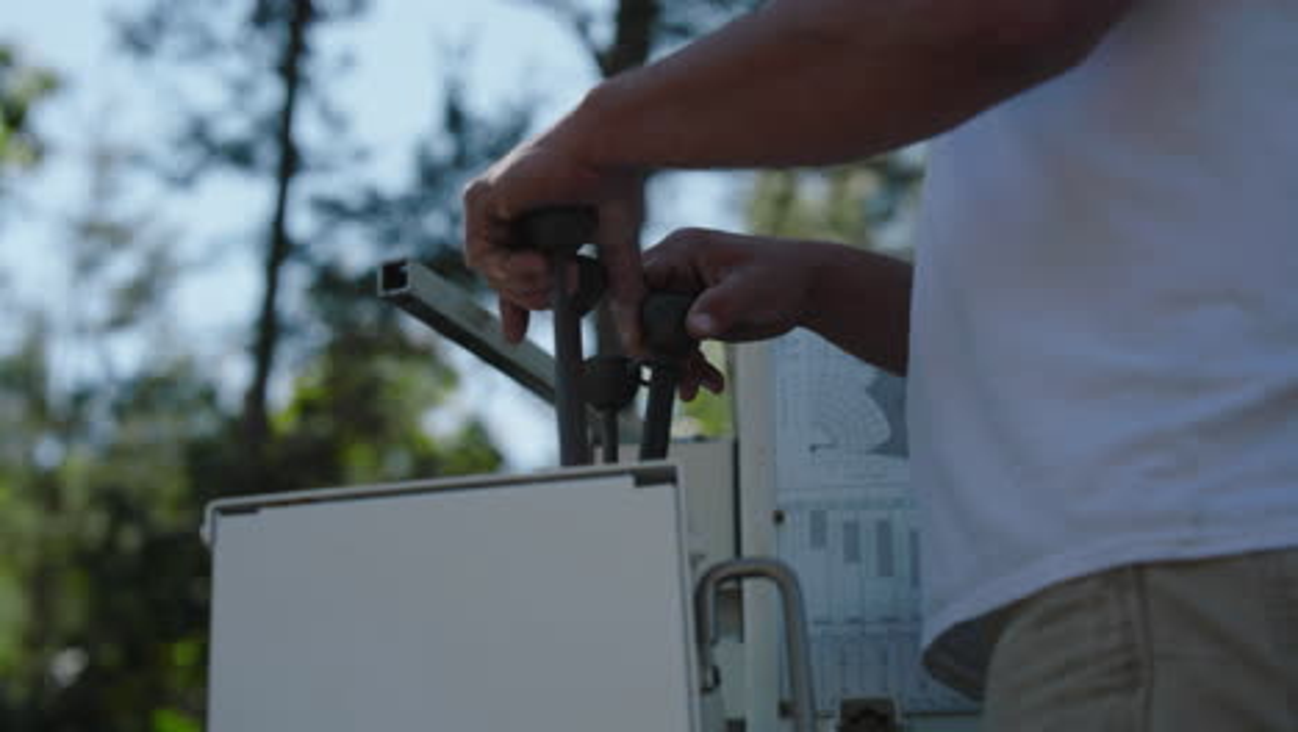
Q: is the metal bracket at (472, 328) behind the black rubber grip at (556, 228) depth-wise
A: Yes
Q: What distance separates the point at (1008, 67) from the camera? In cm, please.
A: Around 118.4cm.
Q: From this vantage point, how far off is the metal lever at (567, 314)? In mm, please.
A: The camera is 1423mm from the metal lever at (567, 314).
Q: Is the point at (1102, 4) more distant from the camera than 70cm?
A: Yes
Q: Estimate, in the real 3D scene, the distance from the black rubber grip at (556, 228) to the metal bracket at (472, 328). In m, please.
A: Straight line: 0.254m.
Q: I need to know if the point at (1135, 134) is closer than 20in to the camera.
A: No
